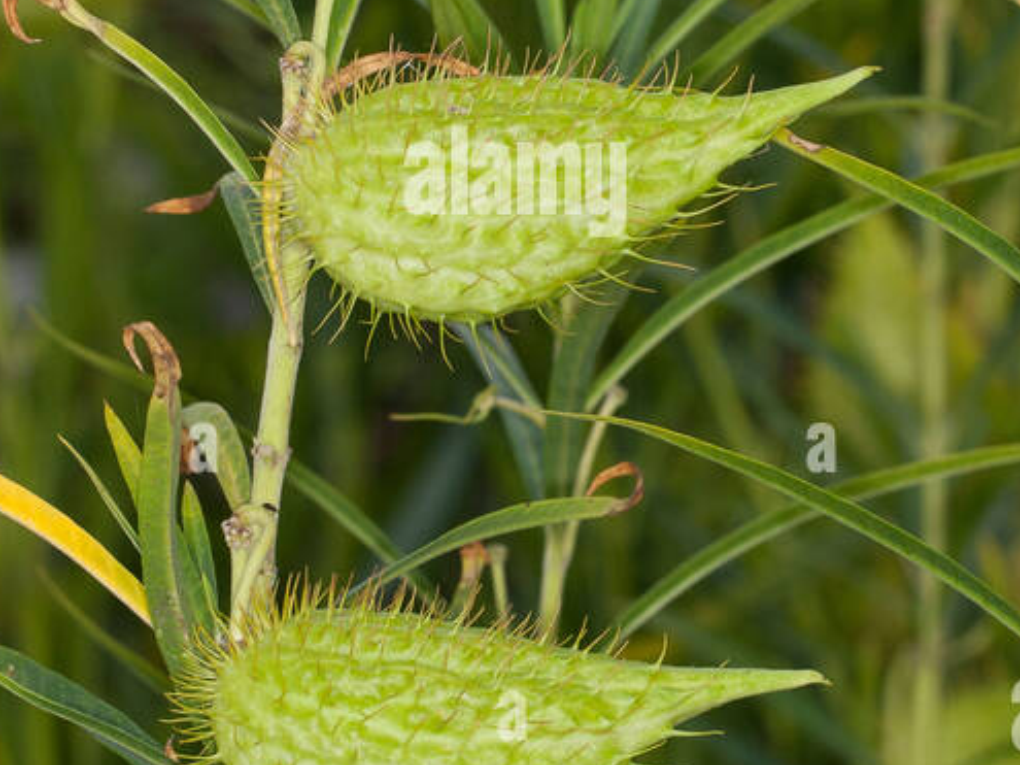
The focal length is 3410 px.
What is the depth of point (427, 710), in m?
0.345
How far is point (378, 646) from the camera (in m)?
0.356
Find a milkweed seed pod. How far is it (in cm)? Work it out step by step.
Pixel: (429, 724)
Edges: (176, 728), (812, 683)
Apparent span = √((812 - 176)² + (728 - 683)²) = 638 px
Actual span ≈ 6.5 cm
Depth = focal length × actual span / apparent span = 3410 × 6.5 / 638 = 34.7 cm
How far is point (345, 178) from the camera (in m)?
0.351
